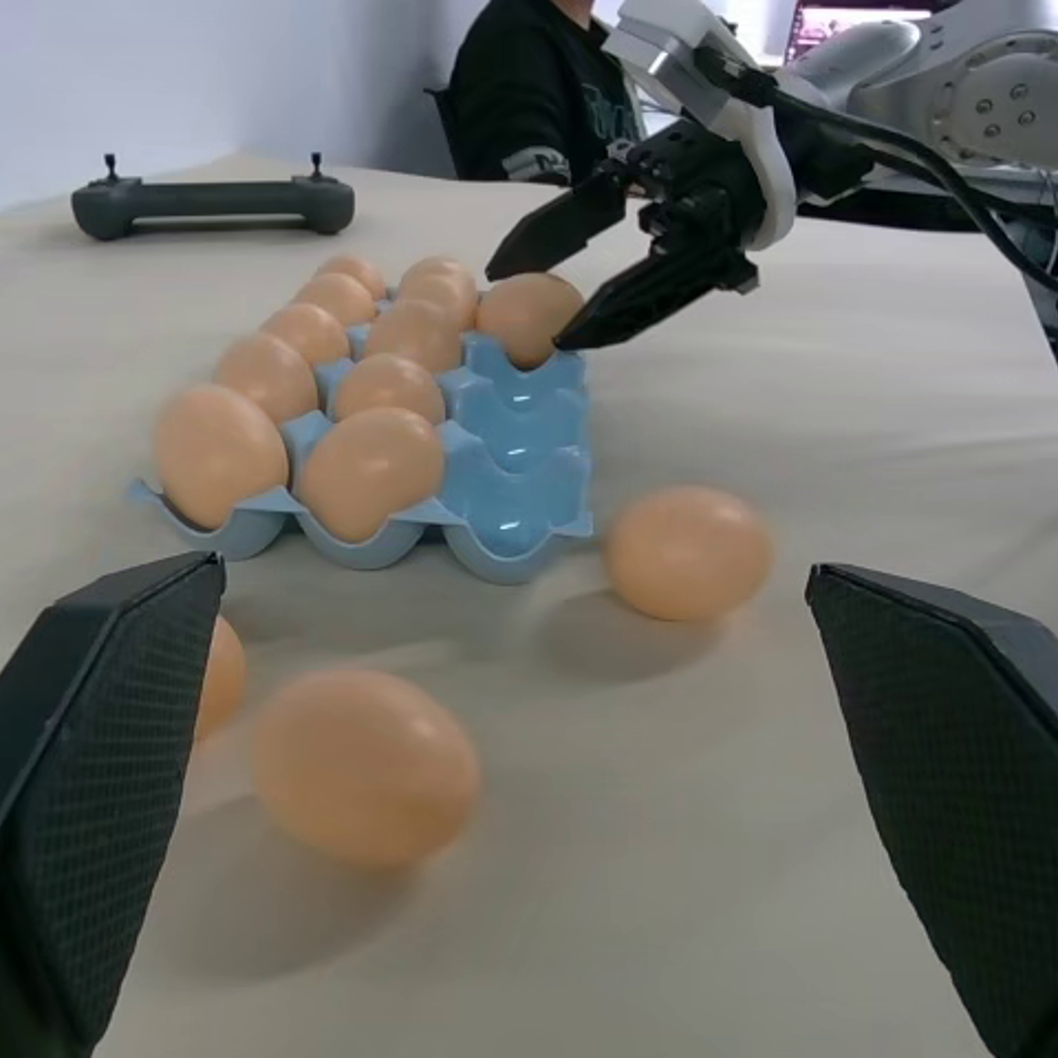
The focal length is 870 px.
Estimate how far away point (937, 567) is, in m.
0.281
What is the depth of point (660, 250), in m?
0.345
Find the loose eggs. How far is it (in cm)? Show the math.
Location: (366, 763)
Edges: (260, 714), (467, 818)
Span in pixels = sqrt((467 - 260)**2 + (818 - 714)**2) = 232 px
True span ~ 4.6 cm
Distance from the camera = focal length * true span / span in pixels = 870 * 4.6 / 232 = 17.2 cm
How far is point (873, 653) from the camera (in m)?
0.089
